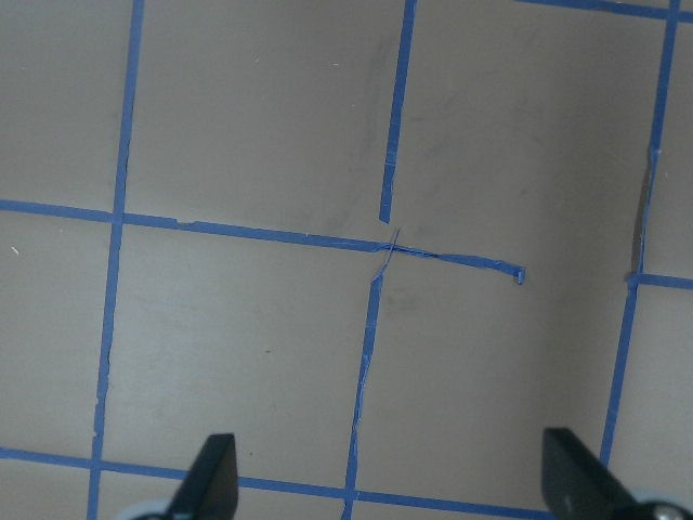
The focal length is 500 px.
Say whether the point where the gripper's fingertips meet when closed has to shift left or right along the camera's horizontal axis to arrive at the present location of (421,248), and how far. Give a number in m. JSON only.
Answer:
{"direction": "right", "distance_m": 0.055}

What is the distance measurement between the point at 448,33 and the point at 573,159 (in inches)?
6.26

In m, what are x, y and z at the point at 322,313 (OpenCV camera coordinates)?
(-0.024, 0.048, 0.465)

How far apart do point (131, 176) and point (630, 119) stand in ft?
1.487

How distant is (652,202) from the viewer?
1.494 ft

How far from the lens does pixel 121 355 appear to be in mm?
468

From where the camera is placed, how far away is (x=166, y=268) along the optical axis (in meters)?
0.462

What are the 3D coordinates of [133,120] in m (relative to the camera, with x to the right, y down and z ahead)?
(-0.193, -0.127, 0.452)

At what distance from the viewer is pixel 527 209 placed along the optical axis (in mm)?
457

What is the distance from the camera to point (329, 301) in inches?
18.26

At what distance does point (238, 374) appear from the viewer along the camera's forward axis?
469mm

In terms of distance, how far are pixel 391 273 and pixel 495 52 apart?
0.218 m

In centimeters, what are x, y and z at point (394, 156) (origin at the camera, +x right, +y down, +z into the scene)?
(4.2, -9.5, 45.4)

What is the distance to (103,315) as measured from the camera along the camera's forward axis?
0.465 metres

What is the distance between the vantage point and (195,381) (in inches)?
18.49

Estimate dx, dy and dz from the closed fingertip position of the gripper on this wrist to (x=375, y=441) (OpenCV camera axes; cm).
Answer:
(1.3, 11.1, 31.3)

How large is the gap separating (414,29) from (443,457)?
1.289 ft

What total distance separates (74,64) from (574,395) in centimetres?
54.8

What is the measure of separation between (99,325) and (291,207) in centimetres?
21.0

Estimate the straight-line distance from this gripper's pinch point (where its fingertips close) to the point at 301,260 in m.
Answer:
0.311

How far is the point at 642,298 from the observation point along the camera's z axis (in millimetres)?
462

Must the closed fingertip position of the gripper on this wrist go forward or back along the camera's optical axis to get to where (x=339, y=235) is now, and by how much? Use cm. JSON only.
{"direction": "forward", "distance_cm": 29.9}
